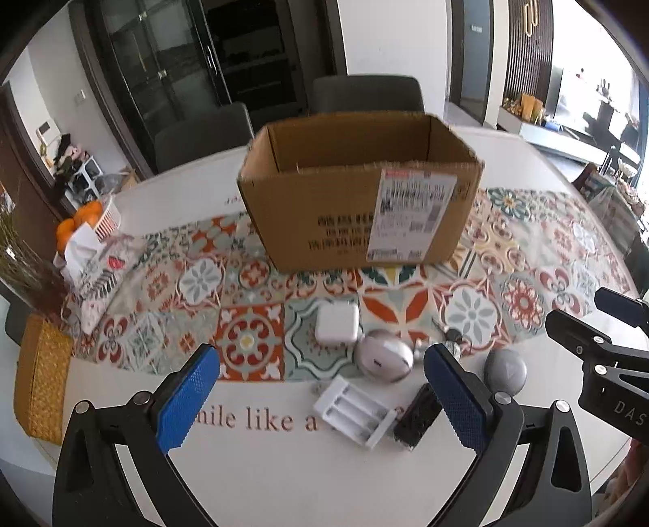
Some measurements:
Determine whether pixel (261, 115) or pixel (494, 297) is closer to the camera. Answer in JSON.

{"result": "pixel (494, 297)"}

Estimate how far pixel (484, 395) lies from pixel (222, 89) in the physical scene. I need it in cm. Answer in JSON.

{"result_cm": 169.0}

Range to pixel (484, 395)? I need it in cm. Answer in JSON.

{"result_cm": 6.5}

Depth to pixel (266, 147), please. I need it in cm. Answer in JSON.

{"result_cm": 29.4}

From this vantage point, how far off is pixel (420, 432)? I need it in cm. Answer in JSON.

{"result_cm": 18.5}

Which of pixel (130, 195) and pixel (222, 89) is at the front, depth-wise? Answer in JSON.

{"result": "pixel (130, 195)"}

